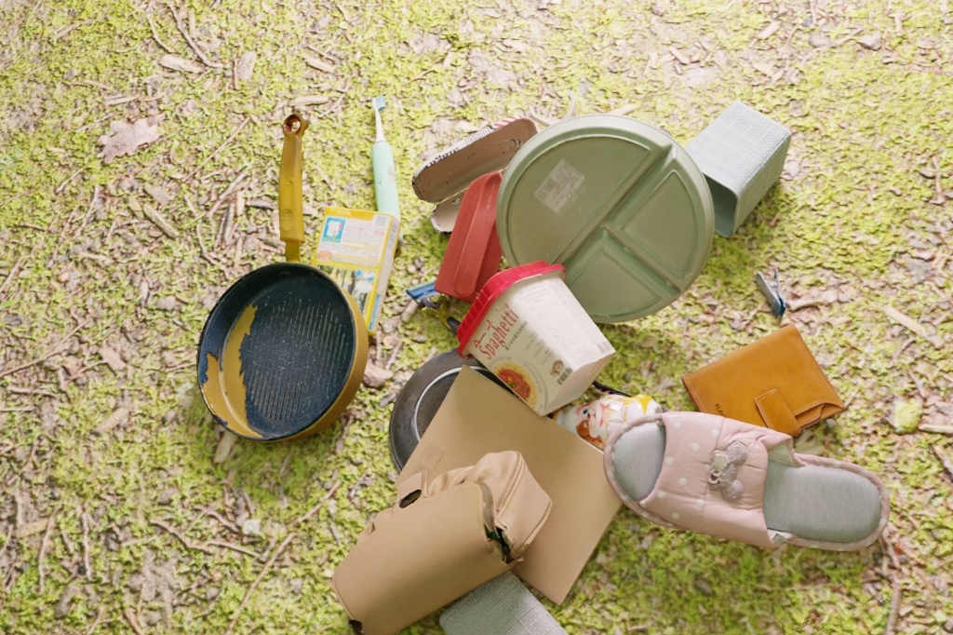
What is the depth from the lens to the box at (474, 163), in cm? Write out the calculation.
Edge pixels: (530, 119), (434, 228)
True span across the view ≈ 16.9 cm
Span in the image = √((530 - 434)² + (228 - 119)²) = 145 px
Focal length ≈ 850 px
Depth = focal length · true span / span in the image = 850 · 16.9 / 145 = 99.1 cm
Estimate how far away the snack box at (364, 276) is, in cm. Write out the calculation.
Edge pixels: (396, 217), (369, 331)
True span across the view ≈ 13.4 cm
Span in the image = √((396 - 369)² + (331 - 217)²) = 117 px
Depth = focal length · true span / span in the image = 850 · 13.4 / 117 = 97.4 cm
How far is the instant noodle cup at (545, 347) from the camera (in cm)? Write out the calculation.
Edge pixels: (481, 288), (596, 377)
True span across the view ≈ 14.6 cm
Span in the image = √((596 - 481)² + (377 - 288)²) = 145 px
Depth = focal length · true span / span in the image = 850 · 14.6 / 145 = 85.6 cm
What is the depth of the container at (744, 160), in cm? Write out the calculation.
Edge pixels: (791, 134), (714, 226)
True span across the view ≈ 13.4 cm
Span in the image = √((791 - 714)² + (226 - 134)²) = 120 px
Depth = focal length · true span / span in the image = 850 · 13.4 / 120 = 94.9 cm
